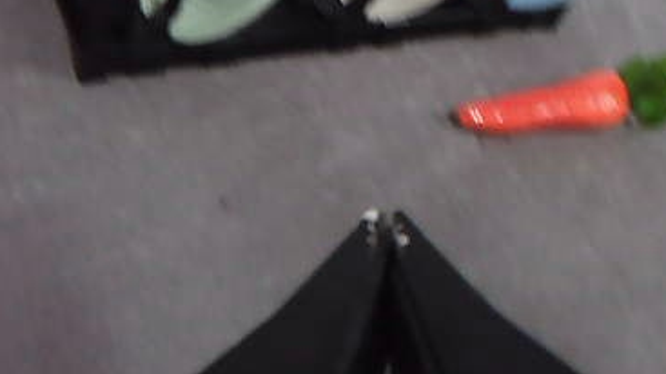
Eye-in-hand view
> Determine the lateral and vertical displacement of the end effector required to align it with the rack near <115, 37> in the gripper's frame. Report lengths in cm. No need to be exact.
left: 16, down: 8
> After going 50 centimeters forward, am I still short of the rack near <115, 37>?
No.
